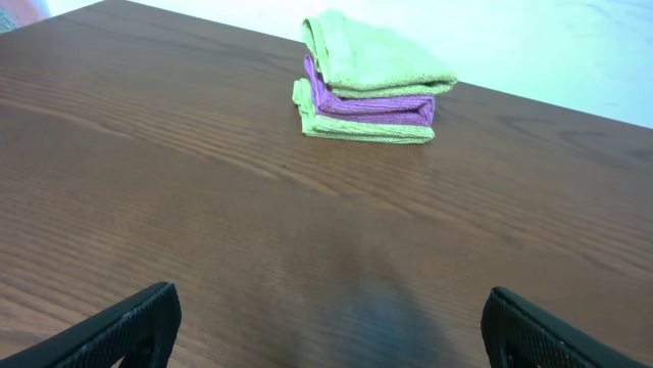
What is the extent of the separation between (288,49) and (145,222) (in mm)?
398

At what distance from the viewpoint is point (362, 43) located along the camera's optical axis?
0.38 m

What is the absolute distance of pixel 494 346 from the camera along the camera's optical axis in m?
0.09

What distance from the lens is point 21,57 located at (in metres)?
0.42

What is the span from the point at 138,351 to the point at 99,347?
1.9 centimetres

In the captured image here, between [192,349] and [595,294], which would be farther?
[595,294]

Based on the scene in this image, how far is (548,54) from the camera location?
1.752ft

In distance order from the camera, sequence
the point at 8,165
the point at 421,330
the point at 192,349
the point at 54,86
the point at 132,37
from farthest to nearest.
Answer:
the point at 132,37, the point at 54,86, the point at 8,165, the point at 421,330, the point at 192,349

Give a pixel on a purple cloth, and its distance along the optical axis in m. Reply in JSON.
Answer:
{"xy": [368, 102], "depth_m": 0.364}

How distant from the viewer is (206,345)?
0.696ft

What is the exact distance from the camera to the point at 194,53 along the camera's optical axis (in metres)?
0.50

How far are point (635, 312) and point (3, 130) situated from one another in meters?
0.60

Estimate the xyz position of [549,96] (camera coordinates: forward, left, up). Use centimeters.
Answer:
(57.1, -38.3, 15.2)

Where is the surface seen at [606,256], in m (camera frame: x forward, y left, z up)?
(0.320, -0.271, -0.070)

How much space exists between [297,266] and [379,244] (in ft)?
0.25

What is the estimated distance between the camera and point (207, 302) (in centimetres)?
23.2

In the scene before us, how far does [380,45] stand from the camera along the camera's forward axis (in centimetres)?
39.0

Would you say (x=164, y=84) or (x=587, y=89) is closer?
(x=164, y=84)
